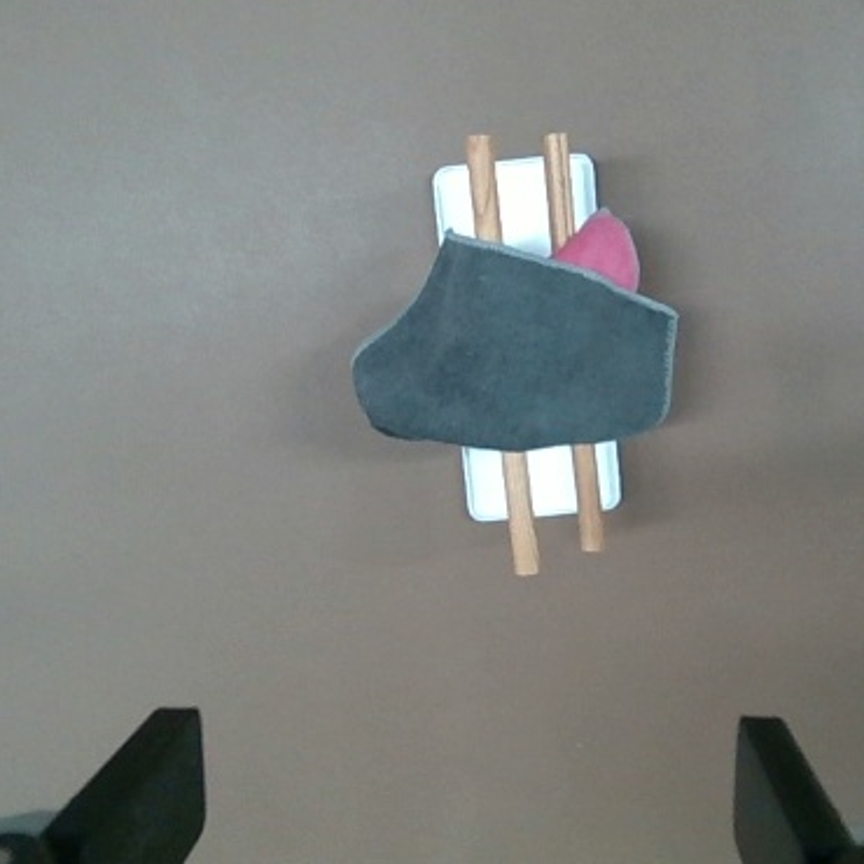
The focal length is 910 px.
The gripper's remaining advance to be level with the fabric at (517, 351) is 32.9 centimetres.
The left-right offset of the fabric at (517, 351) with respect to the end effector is 0.4 centimetres to the right.
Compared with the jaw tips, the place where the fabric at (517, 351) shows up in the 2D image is higher.
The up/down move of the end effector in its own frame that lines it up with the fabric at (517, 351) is 7.3 centimetres up.
